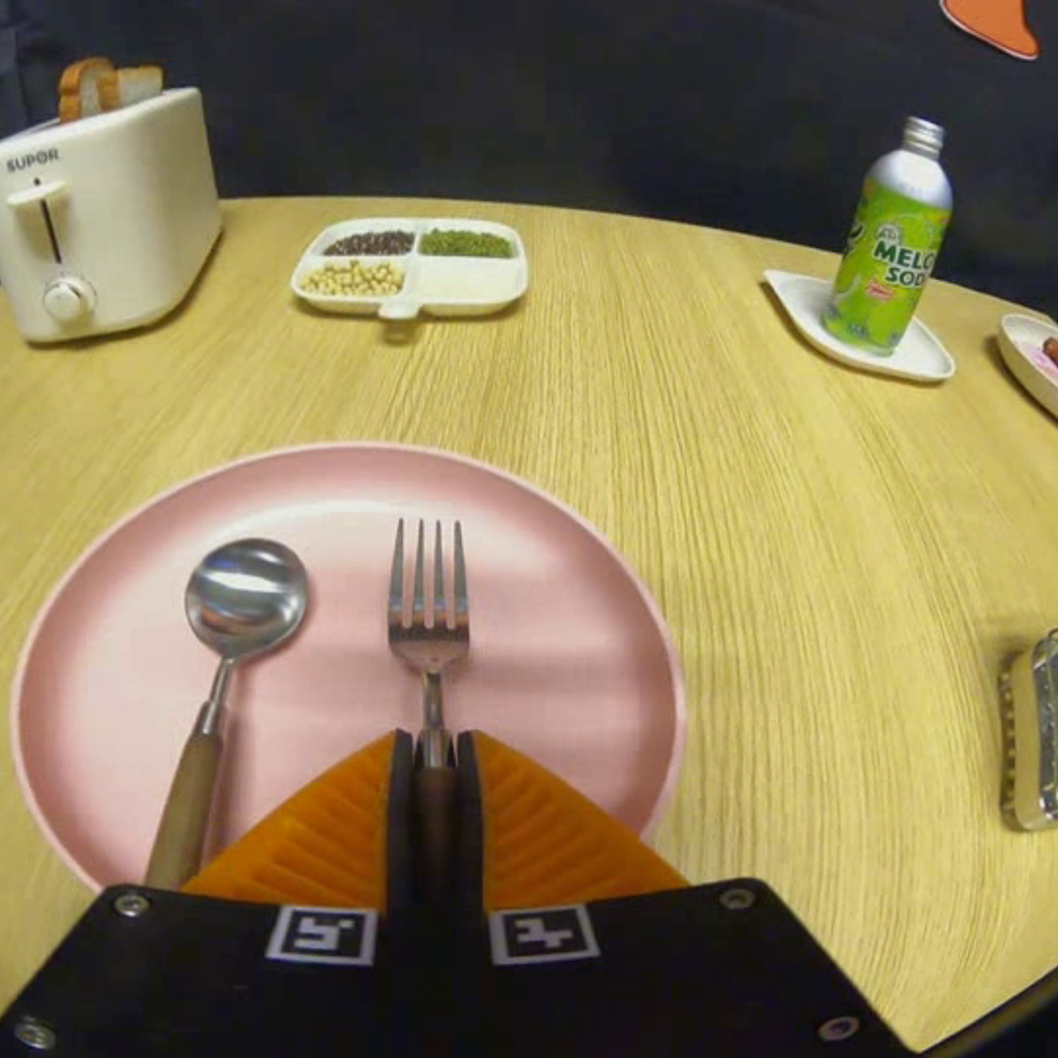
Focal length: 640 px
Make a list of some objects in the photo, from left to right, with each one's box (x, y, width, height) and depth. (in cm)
1. pink plate: [14, 444, 670, 446]; 20.0 cm
2. spoon with wooden handle: [143, 538, 166, 352]; 20.8 cm
3. white divided dish: [291, 217, 239, 104]; 40.7 cm
4. white divided dish: [763, 270, 193, 113]; 37.0 cm
5. green soda bottle: [823, 117, 129, 239]; 30.5 cm

